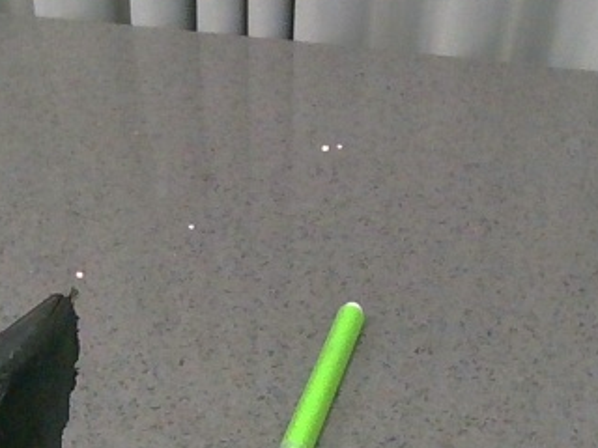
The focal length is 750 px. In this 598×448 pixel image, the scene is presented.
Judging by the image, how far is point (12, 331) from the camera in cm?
9.1

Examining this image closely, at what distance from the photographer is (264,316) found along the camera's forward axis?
427 mm

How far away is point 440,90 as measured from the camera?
2.163ft

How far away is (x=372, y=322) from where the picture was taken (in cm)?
42.5

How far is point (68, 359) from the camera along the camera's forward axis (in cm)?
9.9

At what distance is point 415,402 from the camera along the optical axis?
381 mm

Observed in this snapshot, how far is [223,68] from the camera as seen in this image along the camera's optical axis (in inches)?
26.74

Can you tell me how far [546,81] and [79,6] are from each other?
0.47 m

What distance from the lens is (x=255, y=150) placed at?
56.6 cm

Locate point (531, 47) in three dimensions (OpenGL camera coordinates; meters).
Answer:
(0.228, 0.173, -0.715)

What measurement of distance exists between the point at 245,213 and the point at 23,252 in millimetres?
142

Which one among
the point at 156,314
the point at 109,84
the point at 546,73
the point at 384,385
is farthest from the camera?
the point at 546,73

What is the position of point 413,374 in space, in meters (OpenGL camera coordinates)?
(0.060, -0.078, -0.396)

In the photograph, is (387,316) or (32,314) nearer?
(32,314)

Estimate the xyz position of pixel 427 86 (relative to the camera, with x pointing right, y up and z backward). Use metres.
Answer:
(0.115, 0.123, -0.662)

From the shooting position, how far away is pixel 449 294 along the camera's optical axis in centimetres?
44.5

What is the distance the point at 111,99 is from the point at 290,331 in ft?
0.99

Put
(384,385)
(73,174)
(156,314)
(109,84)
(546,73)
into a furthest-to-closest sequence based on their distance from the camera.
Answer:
(546,73), (109,84), (73,174), (156,314), (384,385)

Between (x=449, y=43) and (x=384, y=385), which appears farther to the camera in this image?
(x=449, y=43)

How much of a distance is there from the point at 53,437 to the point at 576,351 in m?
0.37

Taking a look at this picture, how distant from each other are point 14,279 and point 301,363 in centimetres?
18.0

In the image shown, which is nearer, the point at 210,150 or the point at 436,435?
the point at 436,435

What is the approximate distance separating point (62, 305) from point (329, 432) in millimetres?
285
